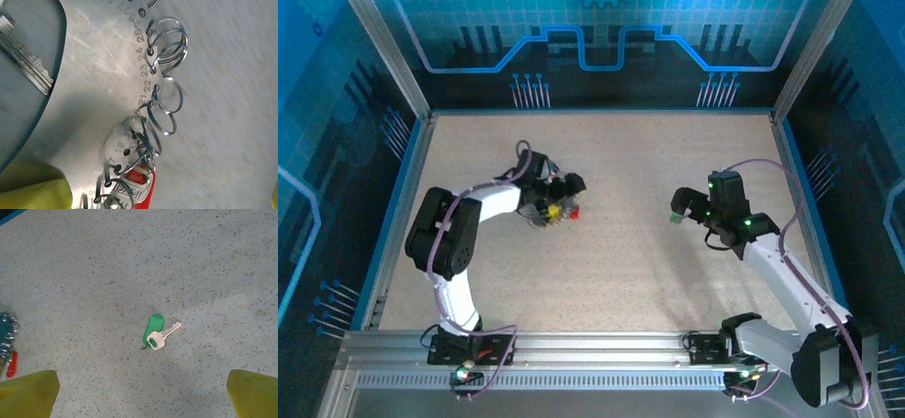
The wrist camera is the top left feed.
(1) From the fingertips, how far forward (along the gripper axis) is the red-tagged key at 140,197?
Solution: 0.017 metres
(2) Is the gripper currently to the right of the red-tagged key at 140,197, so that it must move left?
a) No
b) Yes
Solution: b
